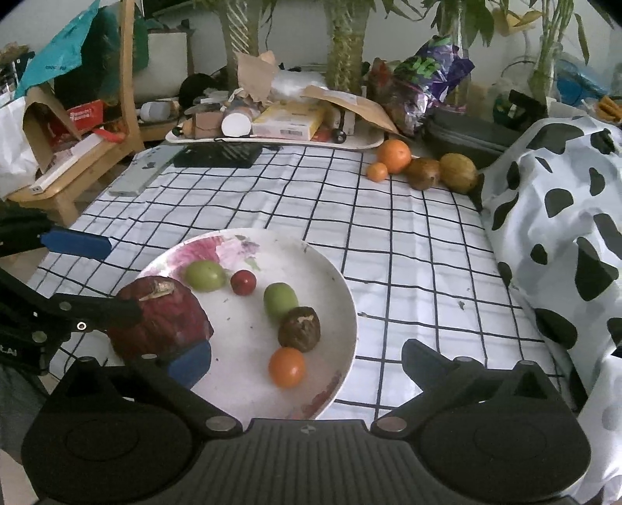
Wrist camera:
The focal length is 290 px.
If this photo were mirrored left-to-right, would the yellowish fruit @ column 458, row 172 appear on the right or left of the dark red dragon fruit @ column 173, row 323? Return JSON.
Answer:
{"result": "left"}
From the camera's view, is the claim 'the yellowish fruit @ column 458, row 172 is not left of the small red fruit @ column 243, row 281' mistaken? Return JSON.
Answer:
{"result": "no"}
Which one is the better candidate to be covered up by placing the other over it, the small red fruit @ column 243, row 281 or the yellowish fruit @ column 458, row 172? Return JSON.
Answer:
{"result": "the small red fruit"}
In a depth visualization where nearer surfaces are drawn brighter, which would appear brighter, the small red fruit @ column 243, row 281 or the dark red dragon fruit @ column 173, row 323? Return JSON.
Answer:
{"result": "the dark red dragon fruit"}
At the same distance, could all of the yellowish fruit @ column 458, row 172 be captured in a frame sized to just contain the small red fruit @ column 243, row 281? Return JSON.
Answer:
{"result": "no"}
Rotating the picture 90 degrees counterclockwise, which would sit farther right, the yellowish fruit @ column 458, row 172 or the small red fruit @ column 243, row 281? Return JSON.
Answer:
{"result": "the small red fruit"}
